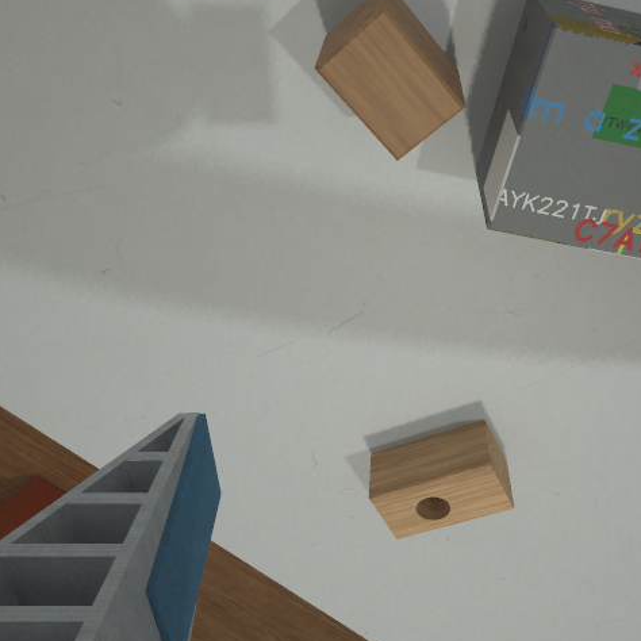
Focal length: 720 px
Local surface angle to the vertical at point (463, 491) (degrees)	90 deg
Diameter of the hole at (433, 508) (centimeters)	1.7 centimetres
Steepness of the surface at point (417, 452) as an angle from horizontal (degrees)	90 deg
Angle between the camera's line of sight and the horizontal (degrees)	54 deg
